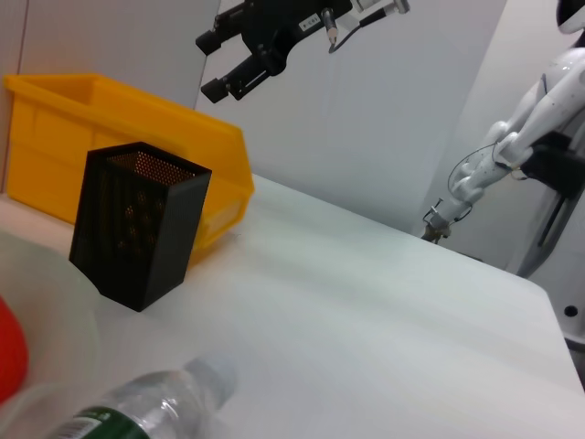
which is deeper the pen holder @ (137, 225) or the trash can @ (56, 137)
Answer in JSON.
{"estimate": "trash can"}
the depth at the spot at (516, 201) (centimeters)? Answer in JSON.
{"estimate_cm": 258.1}
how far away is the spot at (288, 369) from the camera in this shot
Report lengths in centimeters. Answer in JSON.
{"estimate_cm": 42.9}
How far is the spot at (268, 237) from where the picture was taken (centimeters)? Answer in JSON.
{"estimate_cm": 66.6}
